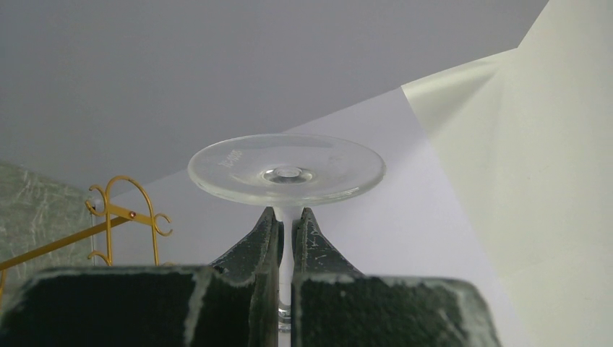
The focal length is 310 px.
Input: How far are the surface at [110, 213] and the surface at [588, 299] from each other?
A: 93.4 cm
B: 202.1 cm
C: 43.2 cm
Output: A
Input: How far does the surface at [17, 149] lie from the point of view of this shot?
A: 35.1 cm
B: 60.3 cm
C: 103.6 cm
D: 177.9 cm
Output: B
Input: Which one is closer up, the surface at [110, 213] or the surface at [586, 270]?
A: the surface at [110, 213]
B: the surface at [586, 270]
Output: A
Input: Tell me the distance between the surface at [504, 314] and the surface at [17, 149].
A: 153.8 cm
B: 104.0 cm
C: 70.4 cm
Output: B
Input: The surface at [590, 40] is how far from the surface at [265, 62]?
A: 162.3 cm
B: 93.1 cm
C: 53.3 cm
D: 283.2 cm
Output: B
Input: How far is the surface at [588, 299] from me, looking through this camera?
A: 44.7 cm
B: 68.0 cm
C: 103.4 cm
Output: B
